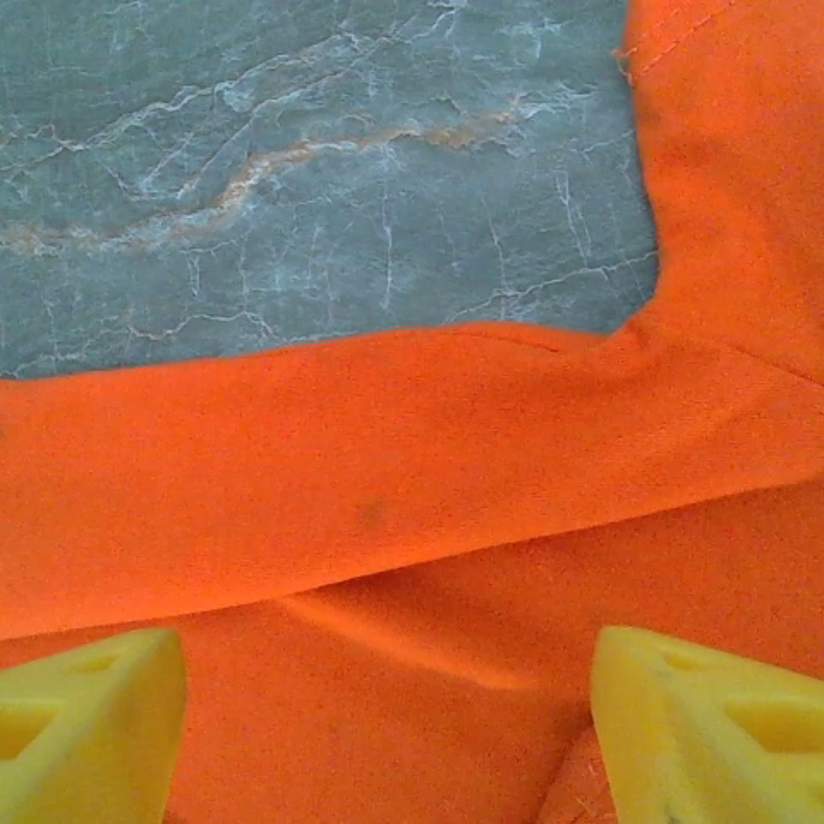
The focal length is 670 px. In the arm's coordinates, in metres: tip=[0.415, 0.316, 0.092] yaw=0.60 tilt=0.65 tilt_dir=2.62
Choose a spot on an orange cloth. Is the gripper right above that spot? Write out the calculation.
Orange cloth: at (387, 533)
Spot straight below the gripper: (471, 594)
Error right in the picture ≈ -0.018 m
Error up in the picture ≈ 0.014 m
Picture right, in the arm's axes = (cos(yaw), sin(yaw)) = (cos(0.60), sin(0.60)) = (0.825, 0.565)
Picture up, in the arm's axes = (-sin(yaw), cos(yaw)) = (-0.565, 0.825)
Move = error right × picture right + error up × picture up = -0.018 × (0.825, 0.565) + 0.014 × (-0.565, 0.825) = (-0.023, 0.001) m
New position = tip + move = (0.415, 0.316) + (-0.023, 0.001) = (0.392, 0.317) m
Length of the move = √((-0.023)² + 0.001²) = 0.023 m
Lined up (within 0.02 m)? 0.023 ≥ 0.02, so no
